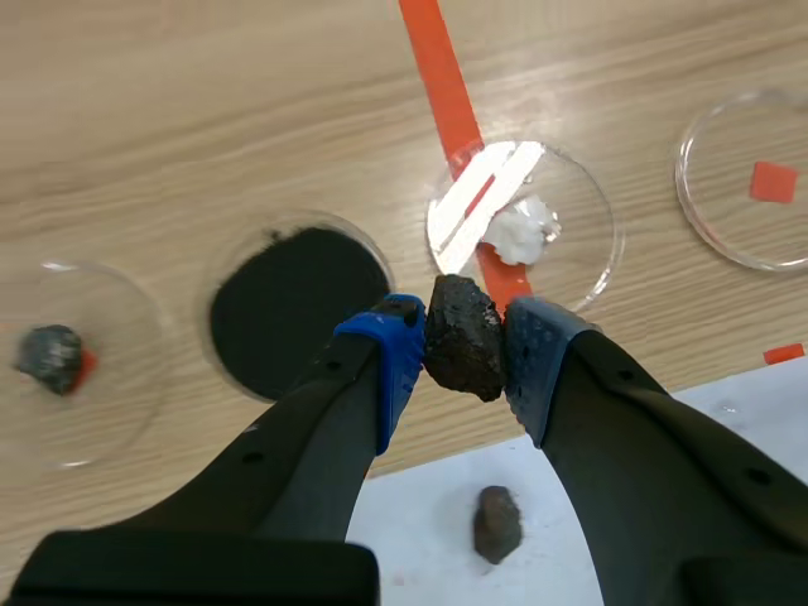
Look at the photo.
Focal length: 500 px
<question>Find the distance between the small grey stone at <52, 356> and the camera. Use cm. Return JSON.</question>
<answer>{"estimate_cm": 20.5}</answer>
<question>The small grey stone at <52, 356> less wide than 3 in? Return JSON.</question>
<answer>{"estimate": true}</answer>
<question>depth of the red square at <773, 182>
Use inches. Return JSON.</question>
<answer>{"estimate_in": 9.7}</answer>
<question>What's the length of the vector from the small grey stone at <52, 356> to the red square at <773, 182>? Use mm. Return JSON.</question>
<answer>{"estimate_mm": 344}</answer>
